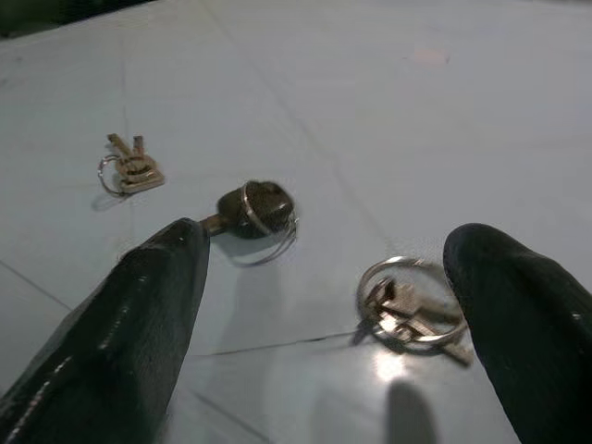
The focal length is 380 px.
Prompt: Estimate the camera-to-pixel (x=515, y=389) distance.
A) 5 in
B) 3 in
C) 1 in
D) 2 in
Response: B

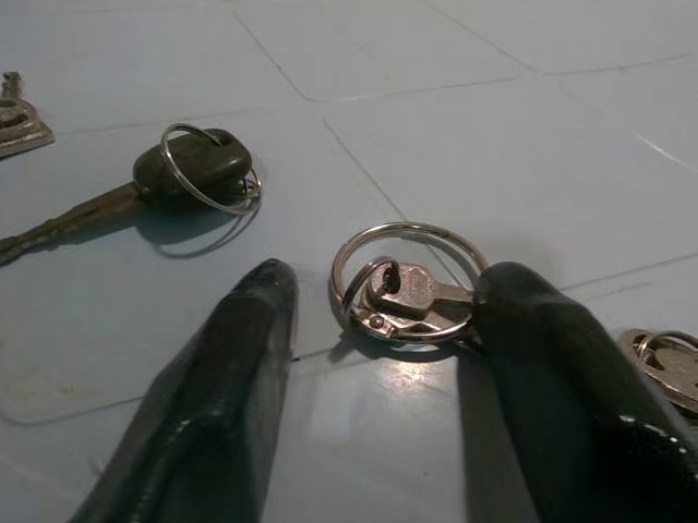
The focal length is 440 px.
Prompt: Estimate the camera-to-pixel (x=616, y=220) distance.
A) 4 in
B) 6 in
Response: B

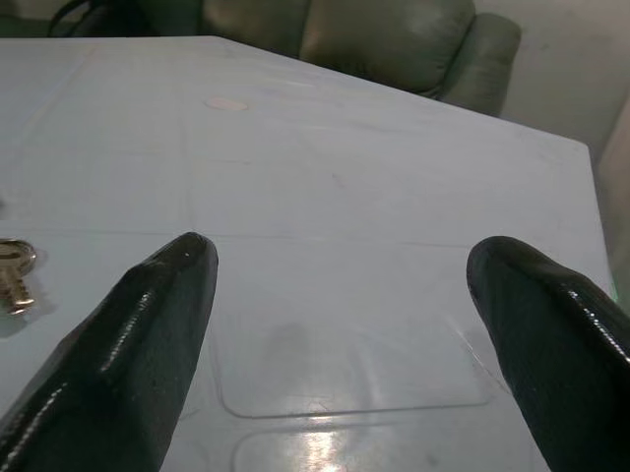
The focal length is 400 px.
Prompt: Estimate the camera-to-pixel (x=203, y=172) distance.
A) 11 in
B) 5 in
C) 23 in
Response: A

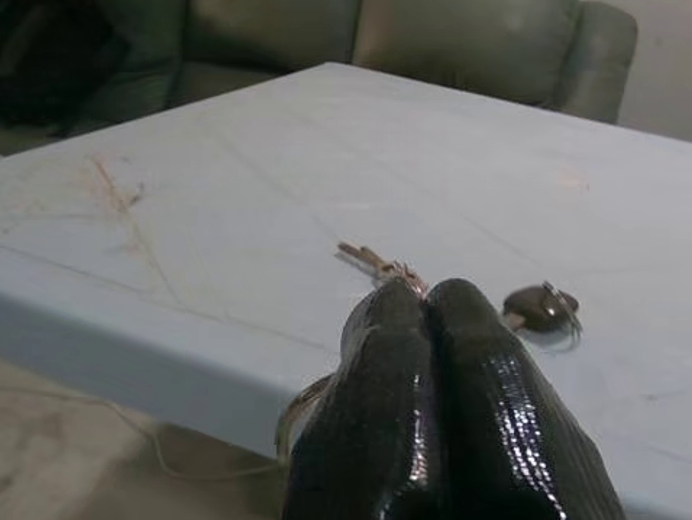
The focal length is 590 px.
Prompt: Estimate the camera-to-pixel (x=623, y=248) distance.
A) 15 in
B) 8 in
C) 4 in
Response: A

